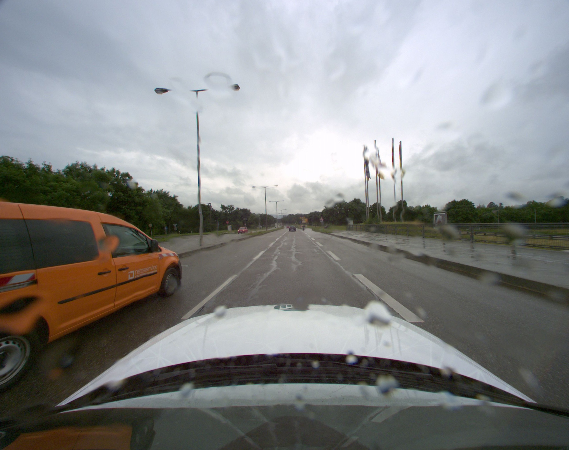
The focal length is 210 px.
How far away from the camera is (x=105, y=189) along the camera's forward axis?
2381cm

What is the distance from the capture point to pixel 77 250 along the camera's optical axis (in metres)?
2.75

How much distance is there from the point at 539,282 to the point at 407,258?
4588 mm

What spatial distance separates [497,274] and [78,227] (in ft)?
28.4

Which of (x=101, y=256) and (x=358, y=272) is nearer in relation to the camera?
(x=101, y=256)

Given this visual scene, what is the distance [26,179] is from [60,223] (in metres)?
24.4

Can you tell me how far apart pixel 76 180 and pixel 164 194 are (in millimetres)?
43281

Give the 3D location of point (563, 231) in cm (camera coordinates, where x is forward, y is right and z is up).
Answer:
(774, 1000, -28)

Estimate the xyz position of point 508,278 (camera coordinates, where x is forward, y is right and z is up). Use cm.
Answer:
(521, 538, -132)

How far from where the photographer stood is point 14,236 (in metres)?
2.08

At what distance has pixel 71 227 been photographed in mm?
2732

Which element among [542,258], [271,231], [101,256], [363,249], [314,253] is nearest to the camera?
[101,256]

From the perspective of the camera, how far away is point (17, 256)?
213cm

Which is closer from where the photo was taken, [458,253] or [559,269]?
[559,269]

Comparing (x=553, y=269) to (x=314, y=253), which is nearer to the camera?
(x=553, y=269)

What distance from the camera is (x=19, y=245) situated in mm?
2150

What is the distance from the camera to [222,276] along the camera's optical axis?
6.27 meters

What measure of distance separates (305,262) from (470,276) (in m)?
5.17

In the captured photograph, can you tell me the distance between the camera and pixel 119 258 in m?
3.37

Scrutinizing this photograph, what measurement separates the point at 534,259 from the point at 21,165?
1306 inches

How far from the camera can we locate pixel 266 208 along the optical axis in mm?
46958

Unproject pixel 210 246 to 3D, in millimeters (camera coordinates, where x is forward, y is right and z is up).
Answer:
(13639, -4998, -1416)

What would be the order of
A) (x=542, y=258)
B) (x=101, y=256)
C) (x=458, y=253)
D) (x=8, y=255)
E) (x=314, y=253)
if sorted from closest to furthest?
1. (x=8, y=255)
2. (x=101, y=256)
3. (x=542, y=258)
4. (x=458, y=253)
5. (x=314, y=253)
